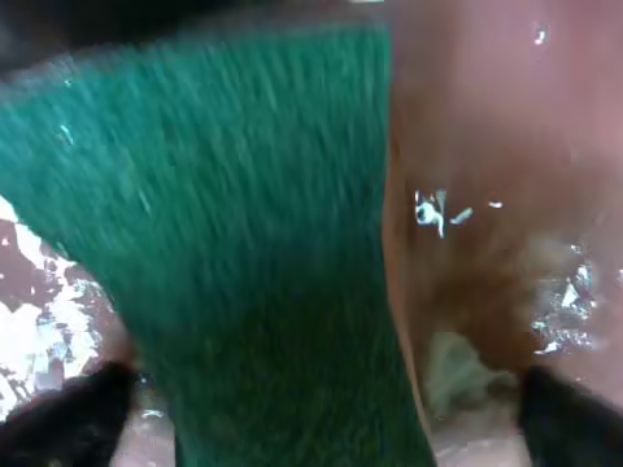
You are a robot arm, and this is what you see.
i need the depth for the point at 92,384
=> 8.1cm.
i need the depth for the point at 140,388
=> 9.0cm.
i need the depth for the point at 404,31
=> 6.6cm.
